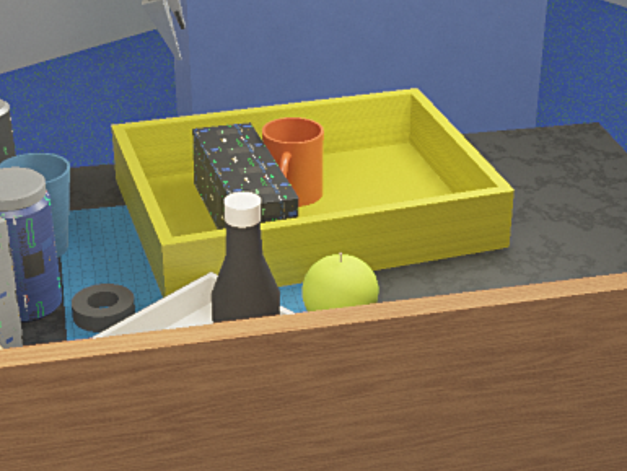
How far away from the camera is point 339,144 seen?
164.6 cm

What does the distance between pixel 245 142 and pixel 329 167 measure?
152 mm

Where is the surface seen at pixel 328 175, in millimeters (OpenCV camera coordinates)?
(19, -77, 1595)

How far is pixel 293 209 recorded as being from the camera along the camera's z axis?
4.567ft

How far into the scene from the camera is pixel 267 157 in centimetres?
147.1

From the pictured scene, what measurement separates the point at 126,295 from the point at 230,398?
0.482m

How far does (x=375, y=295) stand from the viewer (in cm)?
128.2

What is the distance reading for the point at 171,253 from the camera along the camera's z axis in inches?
51.69

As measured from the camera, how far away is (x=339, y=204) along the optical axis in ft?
5.016

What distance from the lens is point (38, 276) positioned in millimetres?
1294

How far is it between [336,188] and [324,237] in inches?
8.42

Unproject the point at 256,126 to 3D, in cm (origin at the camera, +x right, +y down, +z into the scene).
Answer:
(-7.2, -13.8, 159.7)

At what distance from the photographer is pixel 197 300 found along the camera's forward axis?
4.350 feet

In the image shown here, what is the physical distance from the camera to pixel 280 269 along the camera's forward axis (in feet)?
4.475

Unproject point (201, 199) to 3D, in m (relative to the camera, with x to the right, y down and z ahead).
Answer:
(-0.135, -0.044, 1.539)
